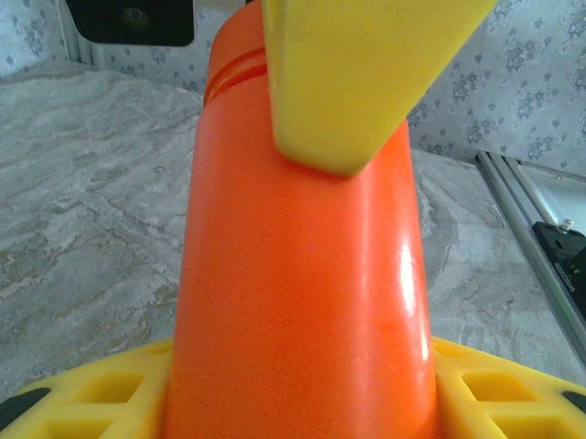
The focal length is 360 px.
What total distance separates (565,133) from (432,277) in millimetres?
464

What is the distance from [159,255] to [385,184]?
0.280 metres

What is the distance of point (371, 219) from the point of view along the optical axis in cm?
6.2

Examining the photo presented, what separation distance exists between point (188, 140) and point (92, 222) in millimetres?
183

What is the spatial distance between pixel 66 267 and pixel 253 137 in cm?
28.2

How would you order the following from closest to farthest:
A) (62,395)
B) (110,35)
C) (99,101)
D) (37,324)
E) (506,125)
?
(62,395) → (110,35) → (37,324) → (99,101) → (506,125)

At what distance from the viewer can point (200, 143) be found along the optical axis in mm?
74

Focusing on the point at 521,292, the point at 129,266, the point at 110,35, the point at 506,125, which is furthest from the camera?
the point at 506,125

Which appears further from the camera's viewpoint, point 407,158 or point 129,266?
point 129,266

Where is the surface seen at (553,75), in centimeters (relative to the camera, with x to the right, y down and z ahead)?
(40.8, -23.1, 56.6)

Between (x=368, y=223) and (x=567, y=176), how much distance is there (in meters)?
0.750

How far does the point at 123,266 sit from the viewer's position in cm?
29.3

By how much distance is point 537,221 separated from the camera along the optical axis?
1.577 feet

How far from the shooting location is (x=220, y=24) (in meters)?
0.580

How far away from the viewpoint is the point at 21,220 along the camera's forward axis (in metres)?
0.306

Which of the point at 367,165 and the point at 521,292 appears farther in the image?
the point at 521,292

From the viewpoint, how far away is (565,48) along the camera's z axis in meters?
0.542

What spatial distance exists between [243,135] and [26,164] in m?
0.401

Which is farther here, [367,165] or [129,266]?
[129,266]

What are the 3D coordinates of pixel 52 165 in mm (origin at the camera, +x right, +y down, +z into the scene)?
(-254, -56, 369)

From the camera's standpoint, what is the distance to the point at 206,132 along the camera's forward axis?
0.073 m

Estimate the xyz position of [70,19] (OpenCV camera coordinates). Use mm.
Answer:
(-371, -327, 579)

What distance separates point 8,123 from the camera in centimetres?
40.9
